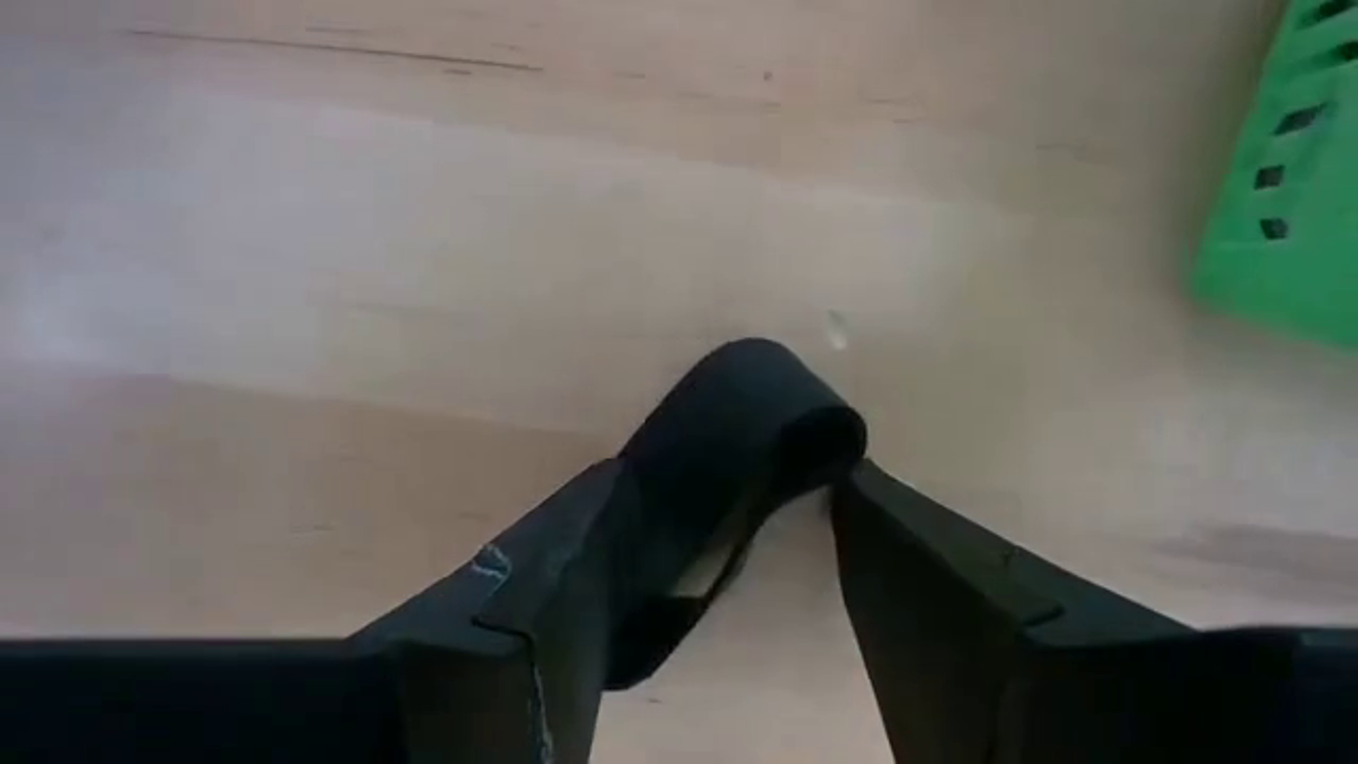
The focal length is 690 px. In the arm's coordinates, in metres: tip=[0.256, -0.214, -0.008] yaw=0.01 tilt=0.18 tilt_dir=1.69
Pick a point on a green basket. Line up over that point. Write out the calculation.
Green basket: pixel (1276, 272)
Spot straight below the gripper: (742, 493)
Gap right in the image ≈ 0.069 m
Gap up in the image ≈ 0.034 m
Image right, in the arm's axes = (cos(yaw), sin(yaw)) = (cos(0.01), sin(0.01)) = (1.000, 0.010)
Image up, in the arm's axes = (-sin(yaw), cos(yaw)) = (-0.010, 1.000)
Move = gap right × image right + gap up × image up = 0.069 × (1.000, 0.010) + 0.034 × (-0.010, 1.000) = (0.069, 0.035) m
New position = tip + move = (0.256, -0.214) + (0.069, 0.035) = (0.325, -0.179) m
Distance to move = √(0.069² + 0.035²) = 0.077 m
Already lined up (within 0.02 m)? 0.077 ≥ 0.02, so no
